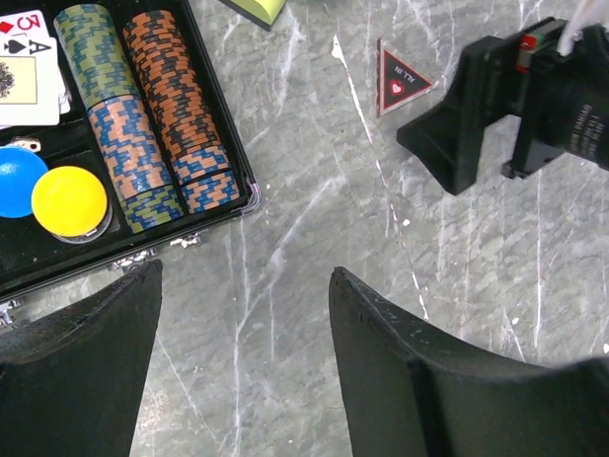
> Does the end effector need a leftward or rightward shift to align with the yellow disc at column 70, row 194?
Left for the yellow disc at column 70, row 194.
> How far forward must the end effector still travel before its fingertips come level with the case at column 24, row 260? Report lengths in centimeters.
Approx. 9.1 cm.
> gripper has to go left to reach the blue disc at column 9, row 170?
yep
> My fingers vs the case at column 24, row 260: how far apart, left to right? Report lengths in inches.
About 6.6 in to the left.
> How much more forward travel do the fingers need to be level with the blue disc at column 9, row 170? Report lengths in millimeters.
130 mm from the fingertips.
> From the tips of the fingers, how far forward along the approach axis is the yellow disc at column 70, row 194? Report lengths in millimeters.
About 121 mm along the axis.
